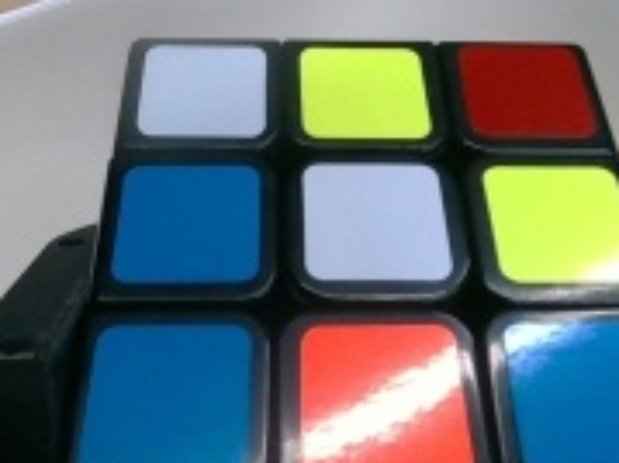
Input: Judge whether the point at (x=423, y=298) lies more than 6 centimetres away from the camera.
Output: yes
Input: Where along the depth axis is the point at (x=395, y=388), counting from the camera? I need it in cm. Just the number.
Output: 7.5
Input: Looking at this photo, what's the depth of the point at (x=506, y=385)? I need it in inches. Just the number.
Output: 3.0
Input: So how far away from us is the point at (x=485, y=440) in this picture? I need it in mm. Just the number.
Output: 72
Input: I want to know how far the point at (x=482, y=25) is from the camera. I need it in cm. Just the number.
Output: 18.1
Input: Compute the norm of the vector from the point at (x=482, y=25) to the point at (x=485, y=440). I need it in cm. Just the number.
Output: 13.1
